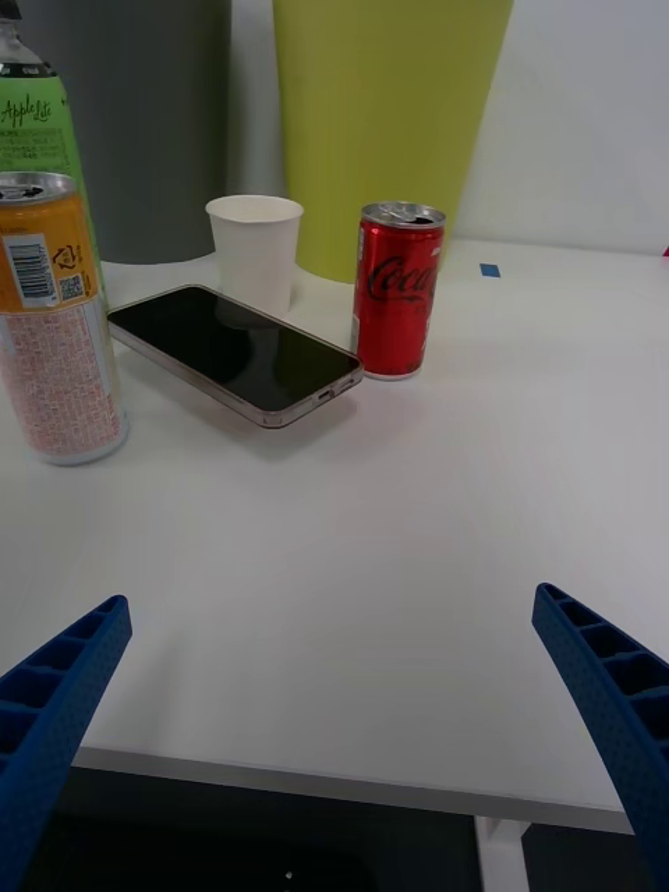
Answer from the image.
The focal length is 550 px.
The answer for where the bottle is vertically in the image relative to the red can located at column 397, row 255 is up.
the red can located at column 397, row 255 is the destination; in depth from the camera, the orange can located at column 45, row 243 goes farther
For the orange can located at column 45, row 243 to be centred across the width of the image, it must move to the right.
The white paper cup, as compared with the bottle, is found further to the right in the image.
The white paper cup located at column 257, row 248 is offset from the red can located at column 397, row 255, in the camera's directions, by 9.2 centimeters to the left, 2.9 centimeters up and 6.8 centimeters forward.
